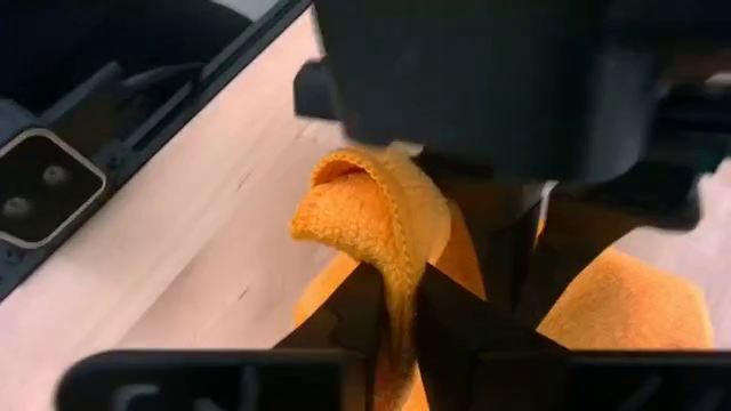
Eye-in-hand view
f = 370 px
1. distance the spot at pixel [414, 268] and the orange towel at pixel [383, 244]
0.010 m.
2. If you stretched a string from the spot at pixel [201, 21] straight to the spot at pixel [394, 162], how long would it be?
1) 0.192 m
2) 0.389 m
1)
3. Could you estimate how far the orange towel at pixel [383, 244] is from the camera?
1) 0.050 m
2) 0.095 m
2)
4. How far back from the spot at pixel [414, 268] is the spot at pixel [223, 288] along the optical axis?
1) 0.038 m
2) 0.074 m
2)
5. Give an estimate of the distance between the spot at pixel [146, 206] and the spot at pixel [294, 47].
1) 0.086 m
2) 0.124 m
2)
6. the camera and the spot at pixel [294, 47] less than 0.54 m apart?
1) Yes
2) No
1)
